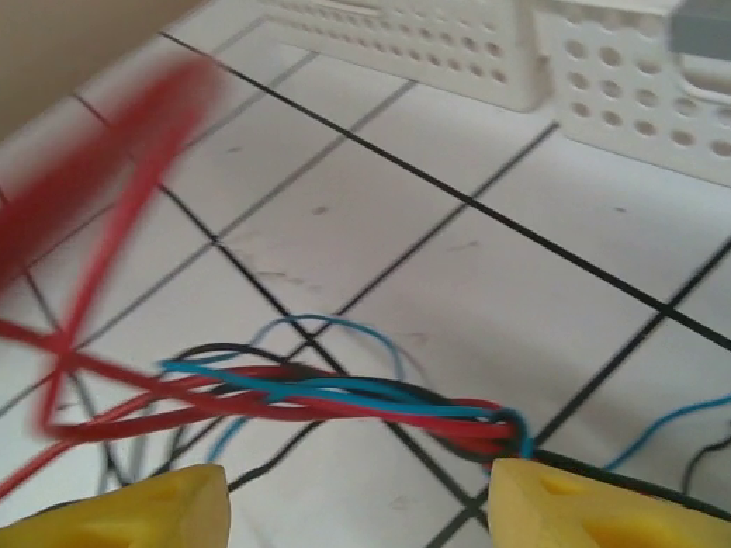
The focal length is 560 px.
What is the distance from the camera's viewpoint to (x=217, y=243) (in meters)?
0.307

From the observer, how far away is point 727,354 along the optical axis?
0.615 feet

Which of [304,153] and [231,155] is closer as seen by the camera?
[304,153]

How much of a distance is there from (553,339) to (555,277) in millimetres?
29

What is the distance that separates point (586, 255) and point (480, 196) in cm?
6.0

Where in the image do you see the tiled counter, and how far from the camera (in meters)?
[488,281], 0.235 meters

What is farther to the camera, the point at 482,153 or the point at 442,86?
the point at 442,86

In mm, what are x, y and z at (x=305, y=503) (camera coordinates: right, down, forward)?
(-22, 84, 200)

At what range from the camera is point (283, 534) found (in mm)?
195

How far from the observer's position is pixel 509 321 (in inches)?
8.68

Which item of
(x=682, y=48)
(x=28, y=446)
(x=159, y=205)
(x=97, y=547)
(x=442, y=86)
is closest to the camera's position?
(x=97, y=547)

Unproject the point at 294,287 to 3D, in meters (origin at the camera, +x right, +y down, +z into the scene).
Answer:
(-0.034, 0.007, 0.268)

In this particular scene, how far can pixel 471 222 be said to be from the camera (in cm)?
25.8

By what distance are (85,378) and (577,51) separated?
0.271 metres

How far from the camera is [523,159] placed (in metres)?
0.272

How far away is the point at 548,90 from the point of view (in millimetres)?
287

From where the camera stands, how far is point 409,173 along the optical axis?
11.50 inches

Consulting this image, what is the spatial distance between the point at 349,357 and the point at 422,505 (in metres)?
0.069
